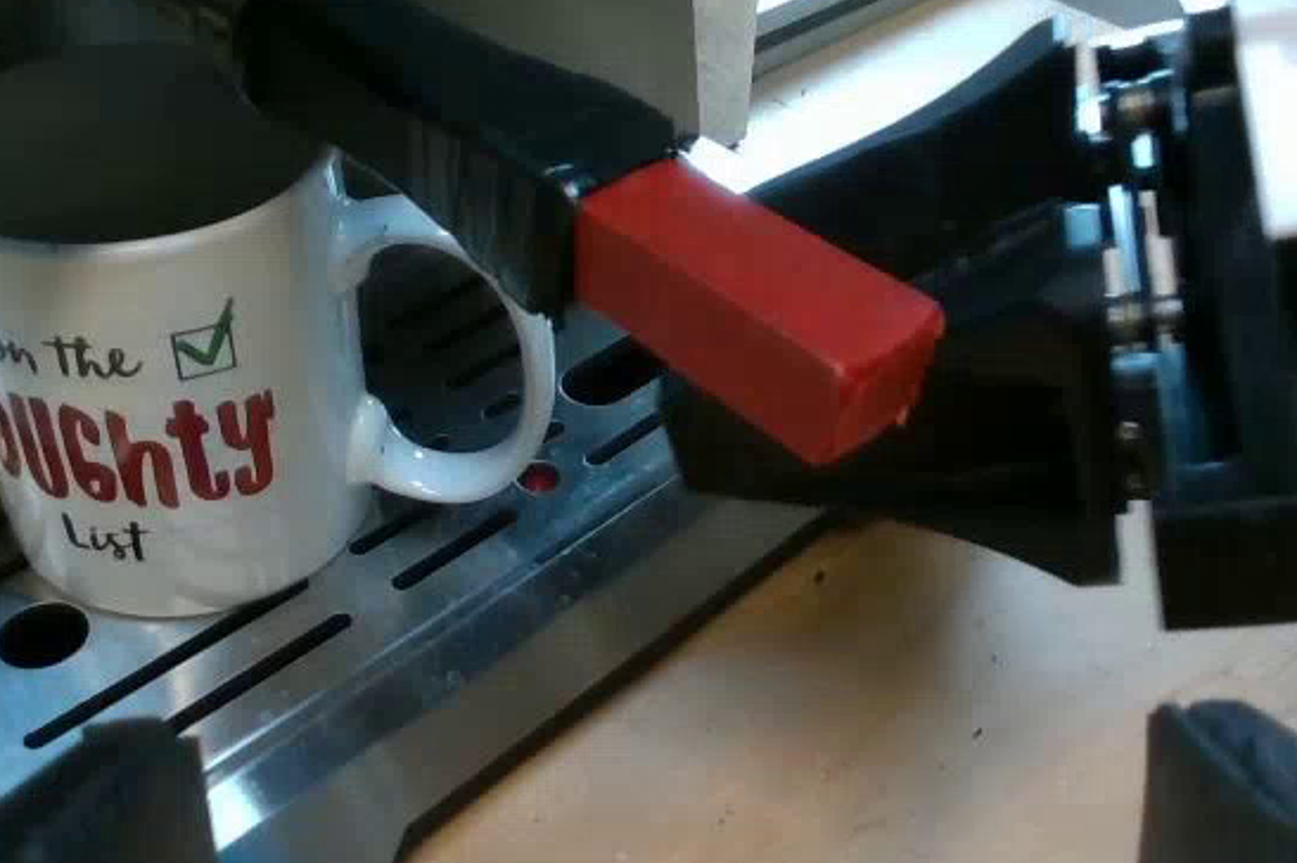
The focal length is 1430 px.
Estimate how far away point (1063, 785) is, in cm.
35.7
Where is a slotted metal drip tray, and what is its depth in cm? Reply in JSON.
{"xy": [342, 700], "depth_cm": 30.0}
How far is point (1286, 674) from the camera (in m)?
0.39
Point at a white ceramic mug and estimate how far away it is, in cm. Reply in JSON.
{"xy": [143, 259], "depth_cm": 25.0}
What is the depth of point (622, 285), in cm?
18.2
